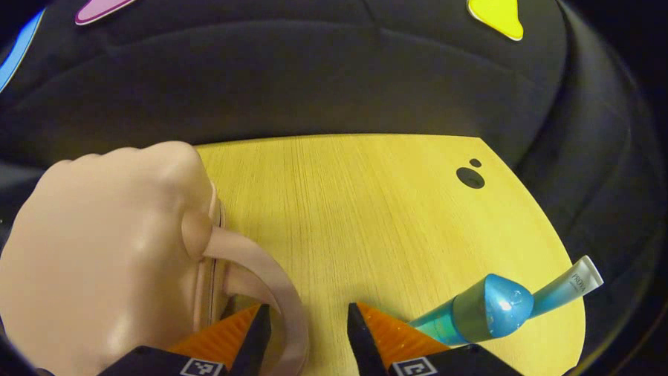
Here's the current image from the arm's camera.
Along the camera's viewing axis, the spot at pixel (260, 338) is 0.092 m out.
Along the camera's viewing axis, the spot at pixel (230, 155) is 0.338 m out.
Along the camera's viewing axis, the spot at pixel (235, 365) is 0.060 m out.
Along the camera's viewing axis, the spot at pixel (325, 87) is 0.310 m out.
Along the camera's viewing axis, the spot at pixel (499, 132) is 0.478 m out.
Along the camera's viewing axis, the spot at pixel (409, 359) is 0.069 m out.
Measured from the camera, the spot at pixel (484, 61) is 0.306 m away.
The straight-line distance between the spot at pixel (235, 365) and the spot at pixel (409, 359) is 0.069 m.
